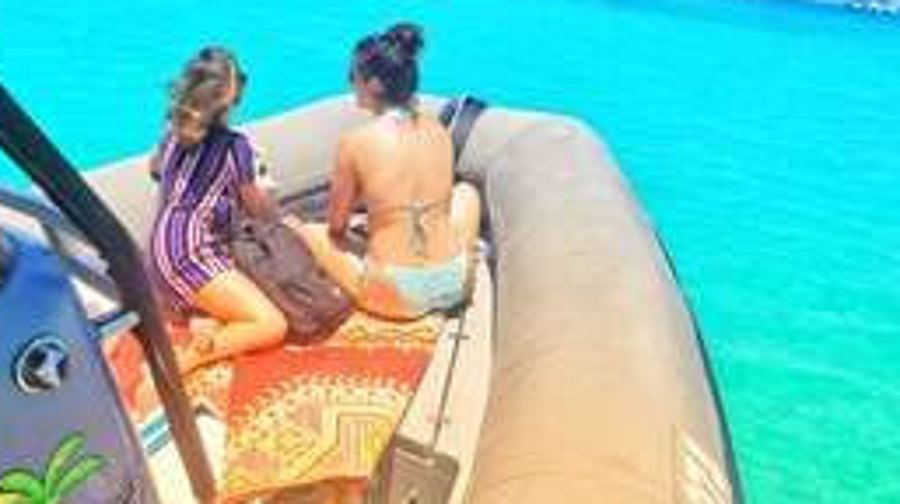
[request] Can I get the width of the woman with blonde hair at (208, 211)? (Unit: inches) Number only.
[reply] 14.0
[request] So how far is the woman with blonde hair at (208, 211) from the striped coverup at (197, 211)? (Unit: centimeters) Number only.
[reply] 3.3
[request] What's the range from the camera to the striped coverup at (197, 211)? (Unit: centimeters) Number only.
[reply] 320.3
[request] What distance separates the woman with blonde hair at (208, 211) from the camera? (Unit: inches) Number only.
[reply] 126.7
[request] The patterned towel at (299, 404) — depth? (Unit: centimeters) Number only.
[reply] 277.8
